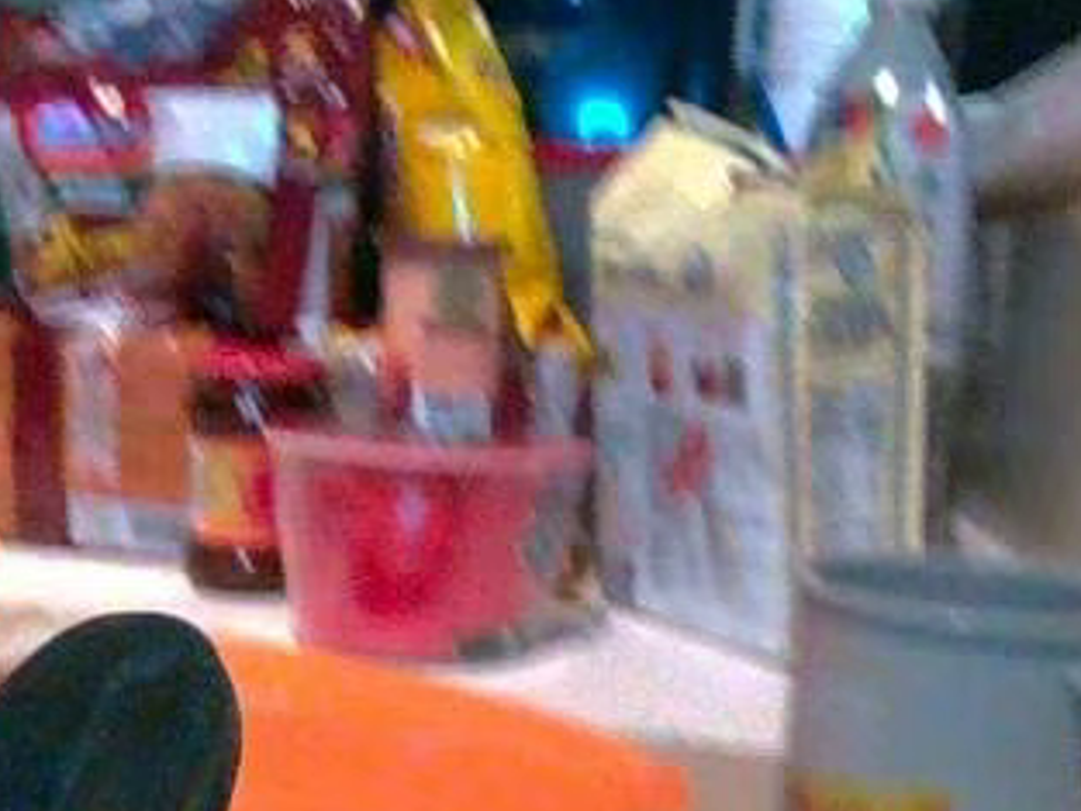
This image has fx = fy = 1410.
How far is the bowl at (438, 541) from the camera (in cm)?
56.9
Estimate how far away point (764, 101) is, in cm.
80.7
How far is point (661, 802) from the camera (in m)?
0.360
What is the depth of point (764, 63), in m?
0.805
